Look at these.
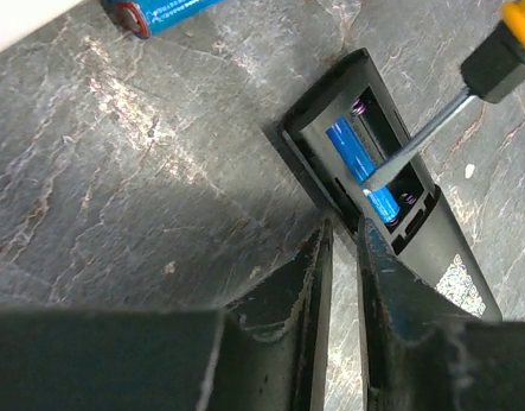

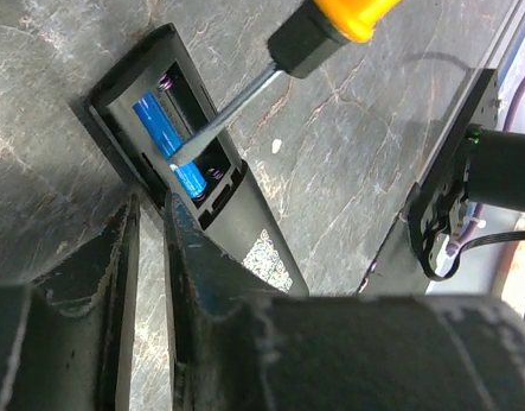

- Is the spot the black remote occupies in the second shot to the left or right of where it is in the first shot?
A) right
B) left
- B
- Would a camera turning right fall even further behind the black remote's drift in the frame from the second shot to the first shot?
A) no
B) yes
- A
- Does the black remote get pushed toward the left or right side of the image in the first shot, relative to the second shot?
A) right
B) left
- A
